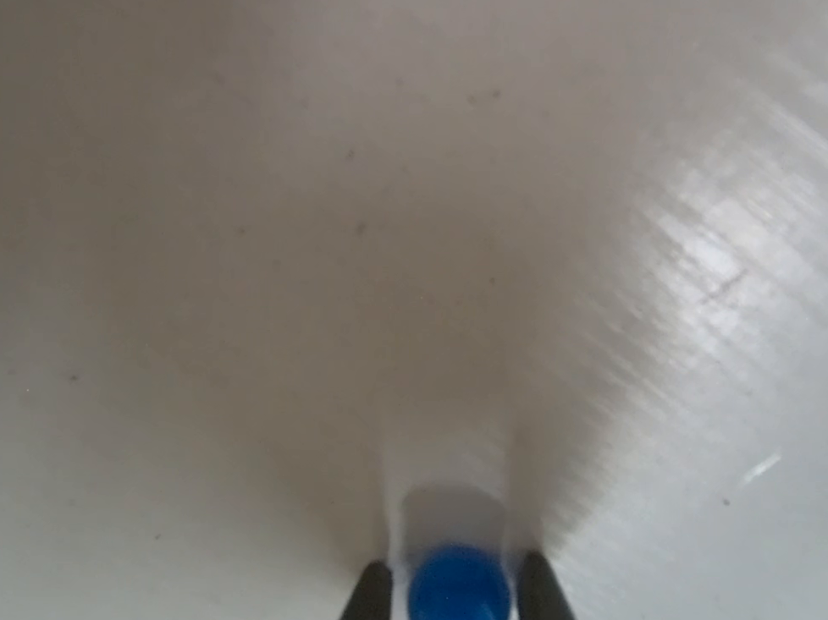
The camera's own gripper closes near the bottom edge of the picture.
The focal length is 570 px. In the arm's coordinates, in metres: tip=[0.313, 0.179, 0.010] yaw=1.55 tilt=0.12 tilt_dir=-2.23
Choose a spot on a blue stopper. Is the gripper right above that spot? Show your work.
Blue stopper: at (461, 587)
Going straight down, the gripper lands at: (452, 585)
Error right in the image ≈ 0.002 m
Error up in the image ≈ 0.008 m
Image right, in the arm's axes = (cos(yaw), sin(yaw)) = (cos(1.55), sin(1.55)) = (0.021, 1.000)
Image up, in the arm's axes = (-sin(yaw), cos(yaw)) = (-1.000, 0.021)
Move = error right × image right + error up × image up = 0.002 × (0.021, 1.000) + 0.008 × (-1.000, 0.021) = (-0.008, 0.002) m
Target = tip + move = (0.313, 0.179) + (-0.008, 0.002) = (0.305, 0.181) m
Length of the move = √((-0.008)² + 0.002²) = 0.008 m
Lined up (within 0.02 m)? 0.008 < 0.02, so yes
